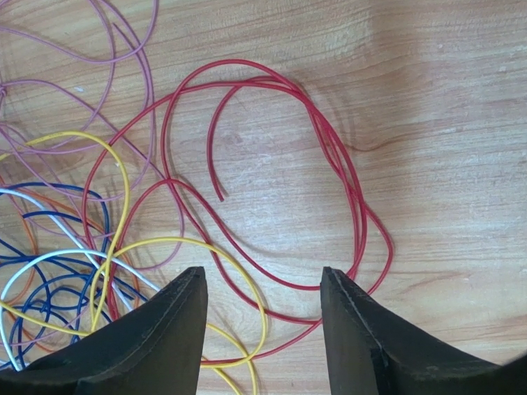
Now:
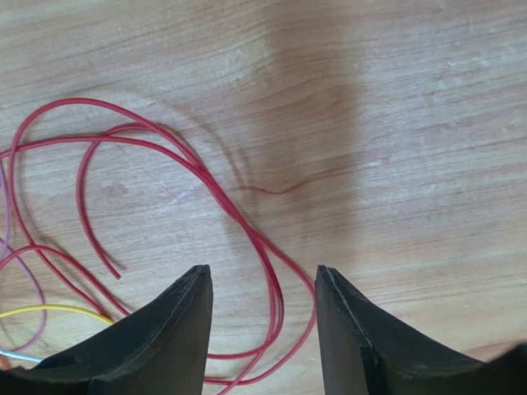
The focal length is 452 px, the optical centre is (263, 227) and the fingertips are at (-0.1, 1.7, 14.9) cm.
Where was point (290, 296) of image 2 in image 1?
[365, 244]
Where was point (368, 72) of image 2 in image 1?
[451, 52]
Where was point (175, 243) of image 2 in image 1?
[274, 188]
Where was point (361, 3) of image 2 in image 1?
out of view
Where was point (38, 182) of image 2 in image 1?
[173, 128]
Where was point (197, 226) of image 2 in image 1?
[294, 175]
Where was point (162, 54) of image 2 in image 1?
[286, 31]
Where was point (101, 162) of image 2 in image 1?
[226, 115]
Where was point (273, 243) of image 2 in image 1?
[356, 195]
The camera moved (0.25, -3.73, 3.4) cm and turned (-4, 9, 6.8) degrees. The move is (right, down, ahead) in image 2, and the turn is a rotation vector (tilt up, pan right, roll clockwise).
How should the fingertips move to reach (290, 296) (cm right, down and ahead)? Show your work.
Same point in image 1: (365, 244)
Lens distortion: small
Corrected for the turn = (365, 244) rotated by (4, -9, -6.8) degrees = (292, 205)
Parallax in y = 205 - 296 = -91 px
Pixels from centre = 205 - 227 = -22 px
Depth = (focal length * move down - pixels from centre * move ahead) / parallax = (452 * (-3.73) - (-22) * 3.4) / (-91) = (-1685.96 - (-74.8)) / (-91) = -1611.16 / (-91) = 17.7 cm
Right of the camera = (x - centre x) * depth / focal length = (290 - 263) * 17.7 / 452 = 1.1 cm
Down from the camera = (y - centre y) * depth / focal length = (296 - 227) * 17.7 / 452 = 2.7 cm
Offset = (right, down, depth) - fingertips = (1.1, 2.7, 17.7) - (-0.1, 1.7, 14.9) = (1.2, 1.0, 2.8) cm
Between the fingers? no
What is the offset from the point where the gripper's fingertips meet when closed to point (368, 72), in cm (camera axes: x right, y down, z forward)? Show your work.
Same point in image 1: (451, 52)
Lens distortion: small
Corrected for the turn = (451, 52) rotated by (4, -9, -6.8) degrees = (354, 7)
Parallax in y = 7 - 72 = -65 px
Pixels from centre = 7 - 227 = -220 px
Depth = (focal length * move down - pixels from centre * move ahead) / parallax = (452 * (-3.73) - (-220) * 3.4) / (-65) = (-1685.96 - (-748)) / (-65) = -937.96 / (-65) = 14.4 cm
Right of the camera = (x - centre x) * depth / focal length = (368 - 263) * 14.4 / 452 = 3.3 cm
Down from the camera = (y - centre y) * depth / focal length = (72 - 227) * 14.4 / 452 = -4.9 cm
Offset = (right, down, depth) - fingertips = (3.3, -4.9, 14.4) - (-0.1, 1.7, 14.9) = (3.4, -6.6, -0.5) cm
Between the fingers? no
